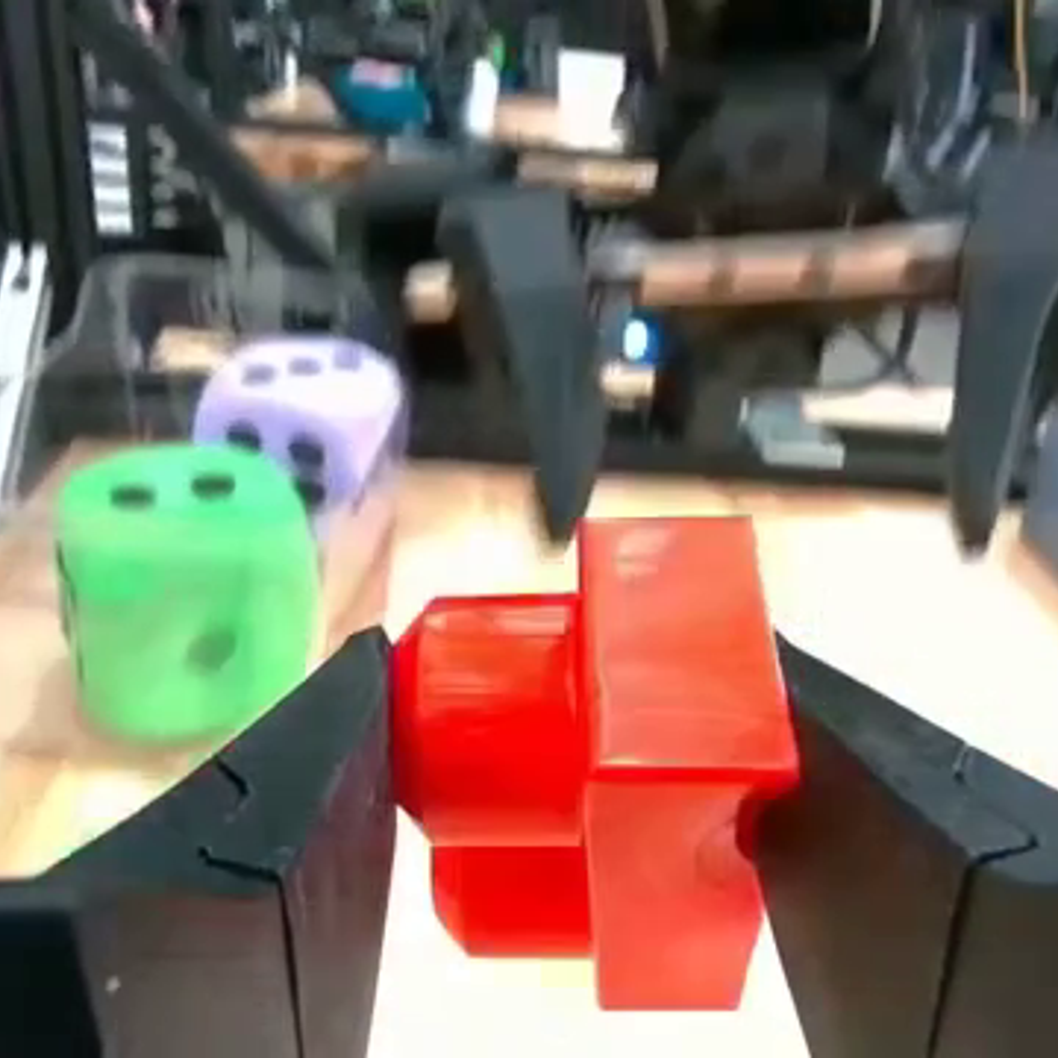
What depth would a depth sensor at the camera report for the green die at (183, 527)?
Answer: 0.30 m, roughly.
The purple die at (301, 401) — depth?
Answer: Somewhere near 0.41 m.
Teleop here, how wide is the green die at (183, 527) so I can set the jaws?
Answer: 0.08 m or so.
